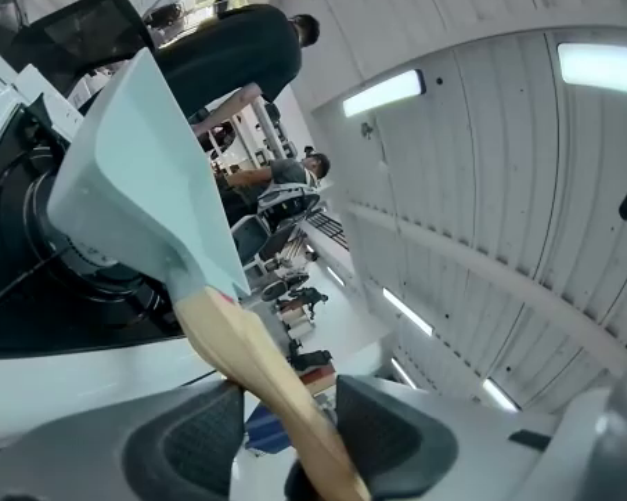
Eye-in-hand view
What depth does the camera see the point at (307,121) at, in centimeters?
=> ~345 cm
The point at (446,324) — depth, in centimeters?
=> ~291 cm
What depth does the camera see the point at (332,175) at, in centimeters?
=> ~387 cm
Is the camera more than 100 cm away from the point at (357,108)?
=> Yes
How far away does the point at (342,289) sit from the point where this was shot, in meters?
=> ~5.38 m
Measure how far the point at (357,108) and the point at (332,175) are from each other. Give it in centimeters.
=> ~183 cm
